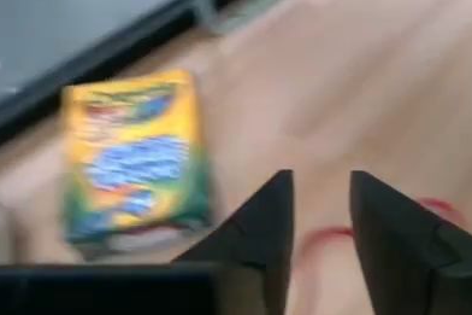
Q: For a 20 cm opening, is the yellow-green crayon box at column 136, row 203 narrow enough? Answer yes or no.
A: yes
